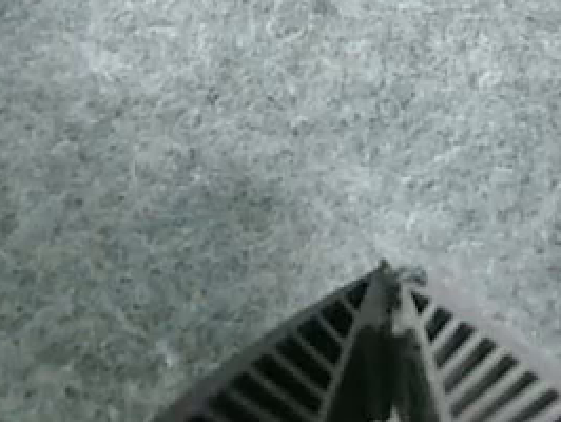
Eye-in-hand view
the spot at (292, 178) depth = 0.183 metres
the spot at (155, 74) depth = 0.195 metres
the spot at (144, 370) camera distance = 0.178 metres
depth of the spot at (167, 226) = 0.185 metres
